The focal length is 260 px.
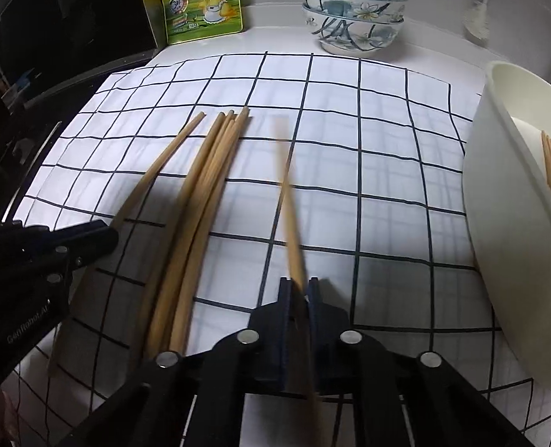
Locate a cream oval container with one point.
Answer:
(546, 245)

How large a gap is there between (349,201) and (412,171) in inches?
2.19

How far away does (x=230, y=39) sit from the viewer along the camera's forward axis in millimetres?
292

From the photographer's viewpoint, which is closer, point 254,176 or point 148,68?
point 254,176

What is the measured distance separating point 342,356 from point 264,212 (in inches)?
3.71

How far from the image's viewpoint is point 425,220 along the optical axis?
139 mm

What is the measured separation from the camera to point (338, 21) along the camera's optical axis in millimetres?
188

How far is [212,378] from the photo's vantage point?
0.06 m

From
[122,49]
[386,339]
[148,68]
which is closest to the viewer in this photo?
[386,339]

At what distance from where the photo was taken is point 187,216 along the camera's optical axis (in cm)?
15.0

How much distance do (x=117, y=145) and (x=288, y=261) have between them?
0.610ft

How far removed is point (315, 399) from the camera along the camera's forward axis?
0.326 feet

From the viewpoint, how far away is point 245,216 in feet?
0.49

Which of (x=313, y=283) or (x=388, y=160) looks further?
(x=388, y=160)

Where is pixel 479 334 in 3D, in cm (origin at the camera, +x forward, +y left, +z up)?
(10.2, -11.5, -6.4)

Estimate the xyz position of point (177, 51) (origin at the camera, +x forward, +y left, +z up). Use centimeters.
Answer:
(29.2, 14.9, 25.0)

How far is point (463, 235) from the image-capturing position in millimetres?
132

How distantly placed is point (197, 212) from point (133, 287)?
6.1 centimetres
